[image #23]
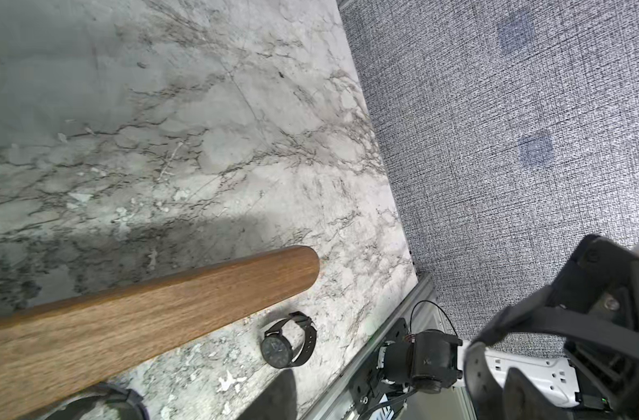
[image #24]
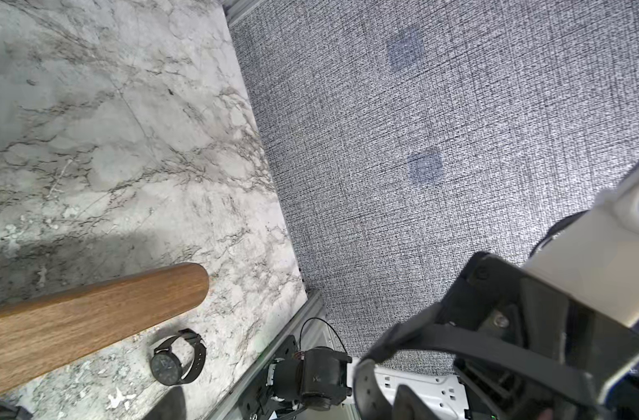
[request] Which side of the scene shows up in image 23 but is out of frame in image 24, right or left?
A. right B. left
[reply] B
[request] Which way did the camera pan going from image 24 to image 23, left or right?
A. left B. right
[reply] A
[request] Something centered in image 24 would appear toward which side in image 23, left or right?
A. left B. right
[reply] B
